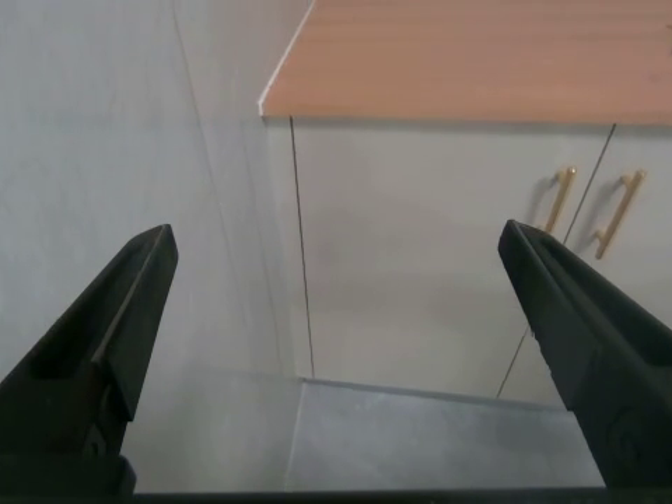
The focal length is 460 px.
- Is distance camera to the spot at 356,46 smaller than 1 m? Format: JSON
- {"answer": true}
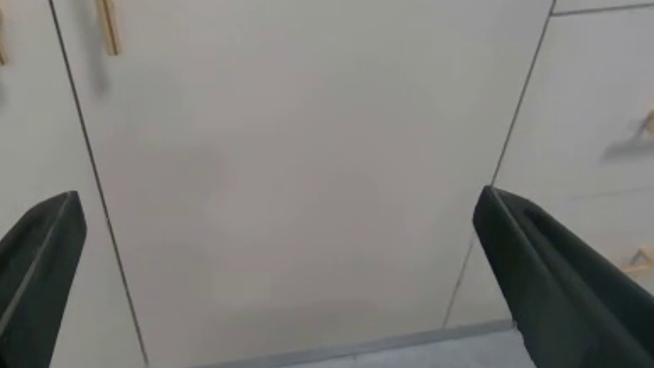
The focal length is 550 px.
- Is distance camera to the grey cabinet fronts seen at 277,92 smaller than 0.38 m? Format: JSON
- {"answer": false}
